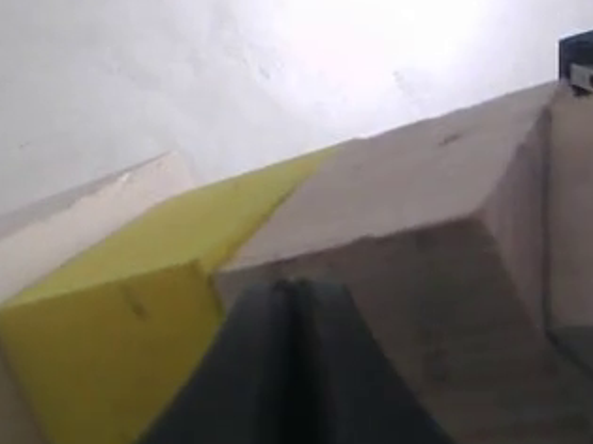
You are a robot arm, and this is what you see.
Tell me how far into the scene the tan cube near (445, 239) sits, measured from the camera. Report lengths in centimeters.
12.7
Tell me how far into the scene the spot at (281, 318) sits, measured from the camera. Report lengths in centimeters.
10.5
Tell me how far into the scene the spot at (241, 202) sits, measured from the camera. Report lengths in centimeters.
18.3
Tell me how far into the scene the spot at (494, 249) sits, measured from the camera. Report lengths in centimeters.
12.4
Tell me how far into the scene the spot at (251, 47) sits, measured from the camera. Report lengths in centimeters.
39.1
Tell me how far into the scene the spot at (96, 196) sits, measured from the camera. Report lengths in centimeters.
21.4
